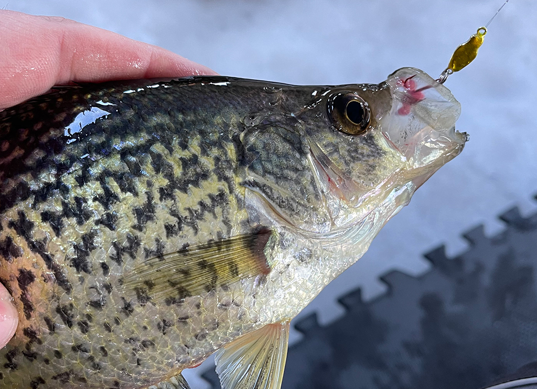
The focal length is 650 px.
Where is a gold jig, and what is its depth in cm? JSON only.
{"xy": [464, 54], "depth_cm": 20.6}
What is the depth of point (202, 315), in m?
0.182
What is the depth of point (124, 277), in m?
0.174
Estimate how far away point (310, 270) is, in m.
0.189
